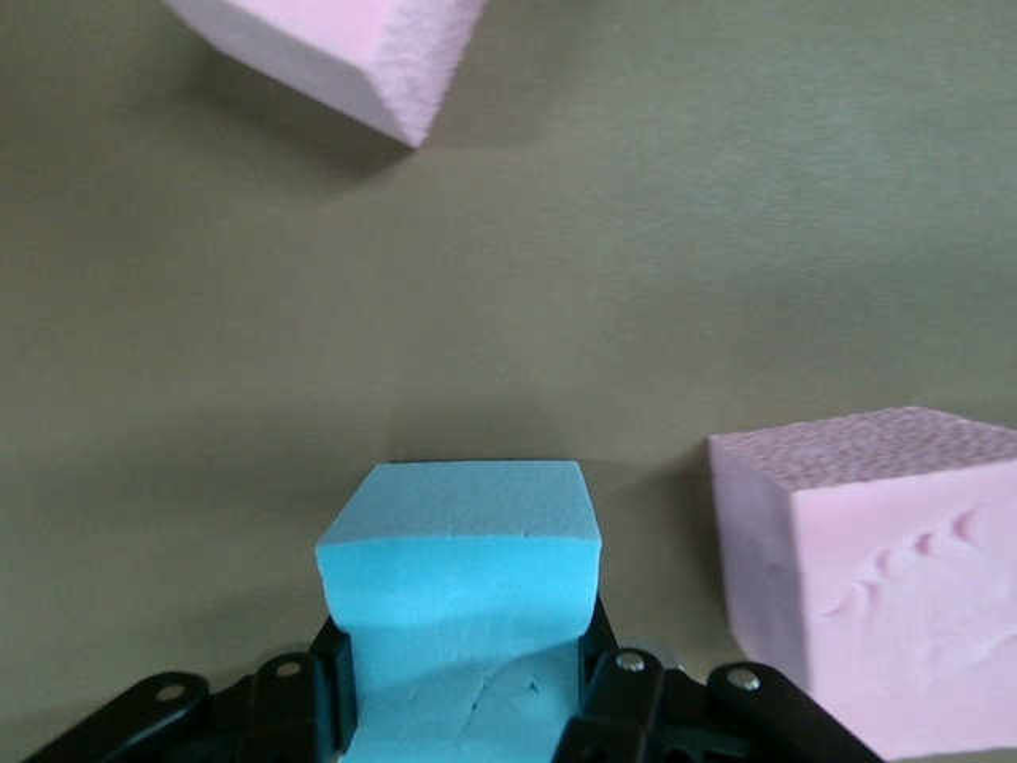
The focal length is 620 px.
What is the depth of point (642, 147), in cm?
17.4
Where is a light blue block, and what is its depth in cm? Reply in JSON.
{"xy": [456, 565], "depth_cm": 12.0}
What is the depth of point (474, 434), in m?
0.184
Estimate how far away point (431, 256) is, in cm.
17.9
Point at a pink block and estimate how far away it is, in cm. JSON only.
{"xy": [870, 523], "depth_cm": 12.3}
